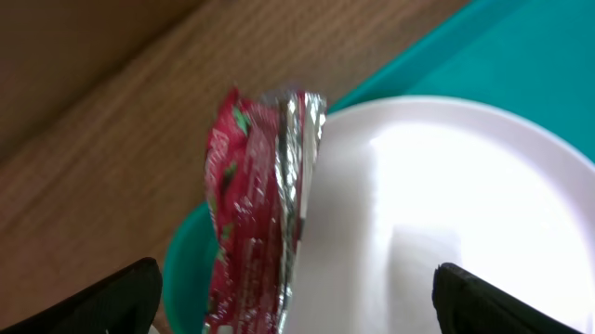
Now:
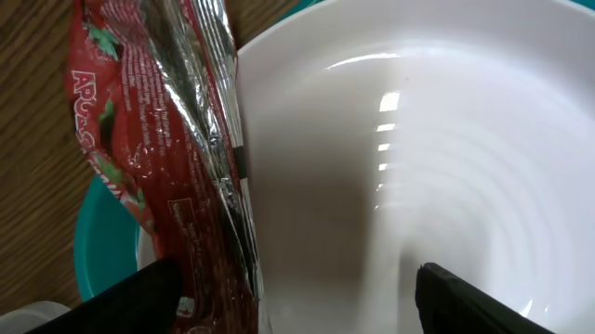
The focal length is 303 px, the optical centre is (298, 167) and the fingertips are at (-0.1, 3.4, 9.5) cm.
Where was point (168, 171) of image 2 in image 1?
[256, 218]
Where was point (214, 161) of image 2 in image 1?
[286, 223]
